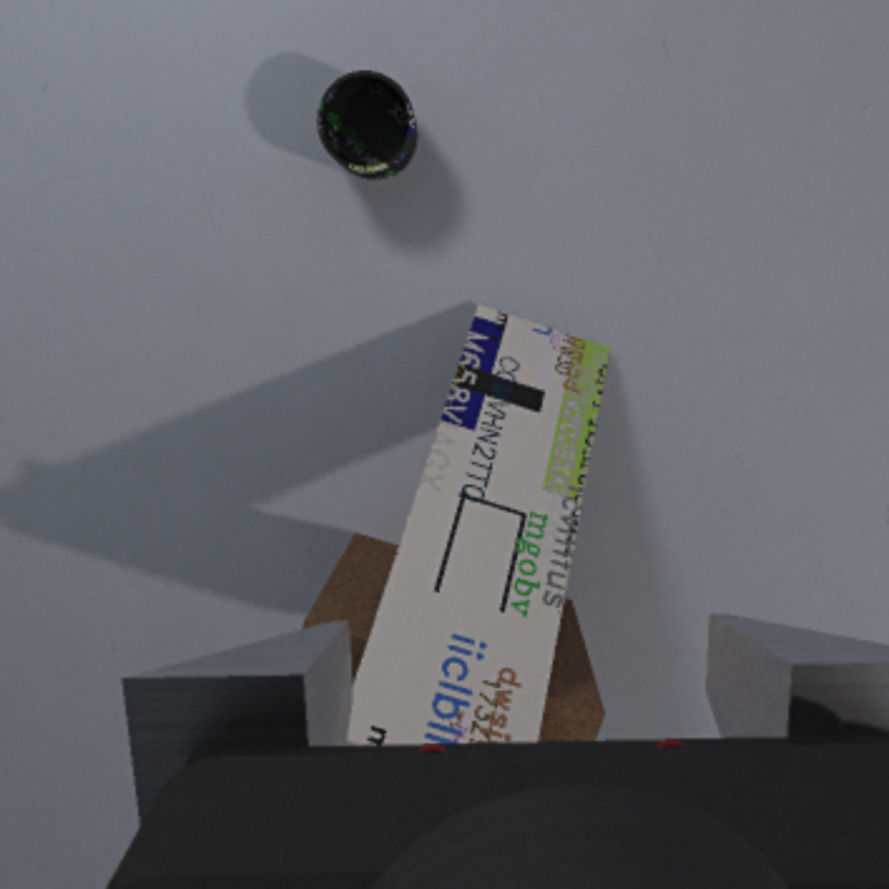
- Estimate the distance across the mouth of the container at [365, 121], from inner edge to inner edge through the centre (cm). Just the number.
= 3.6
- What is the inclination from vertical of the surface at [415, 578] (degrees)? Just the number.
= 45
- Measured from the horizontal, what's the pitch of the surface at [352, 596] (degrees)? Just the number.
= 90
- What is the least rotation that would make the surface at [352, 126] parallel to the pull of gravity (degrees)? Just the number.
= 89
